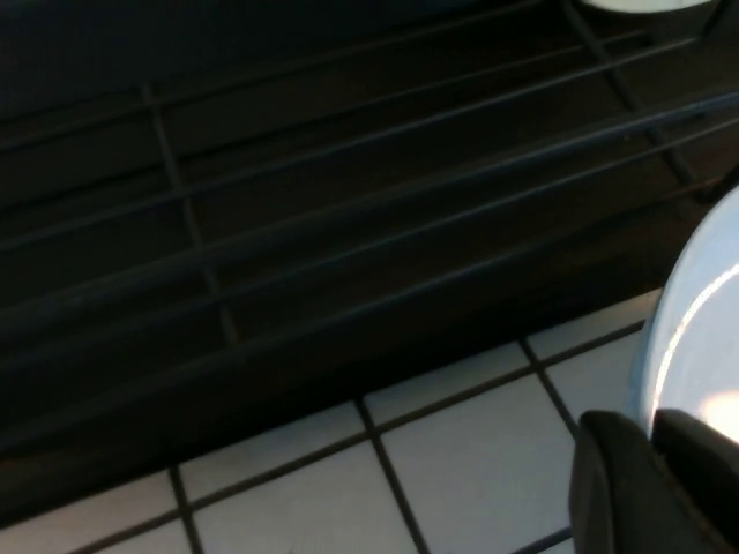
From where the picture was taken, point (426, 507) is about 22.3 centimeters away.
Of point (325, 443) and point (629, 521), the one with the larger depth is point (325, 443).
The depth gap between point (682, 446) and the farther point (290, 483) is 12.3 centimeters.
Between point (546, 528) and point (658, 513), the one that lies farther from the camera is point (546, 528).
